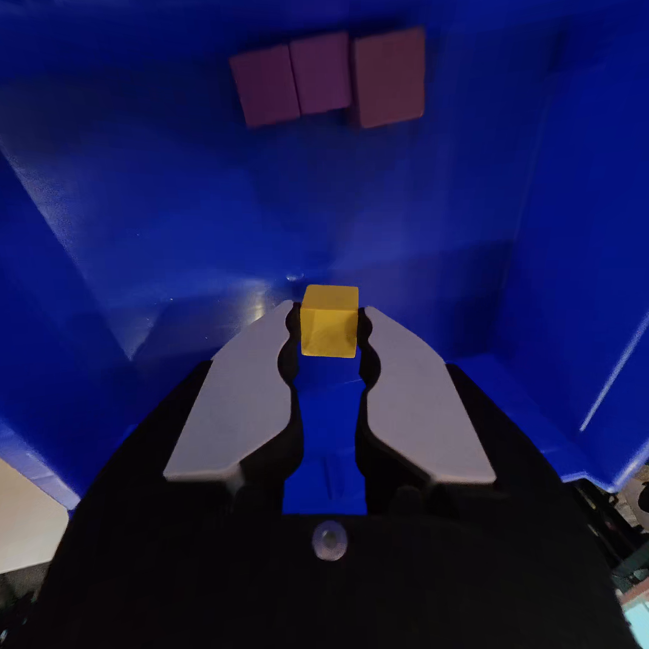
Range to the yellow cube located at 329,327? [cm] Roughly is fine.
13 cm
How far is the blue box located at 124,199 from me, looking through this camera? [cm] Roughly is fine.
14 cm
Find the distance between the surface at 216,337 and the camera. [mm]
184 mm
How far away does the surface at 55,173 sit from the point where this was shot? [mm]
127 mm
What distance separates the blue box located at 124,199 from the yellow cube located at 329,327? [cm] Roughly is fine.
11 cm
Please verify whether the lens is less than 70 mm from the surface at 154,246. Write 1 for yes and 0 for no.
0
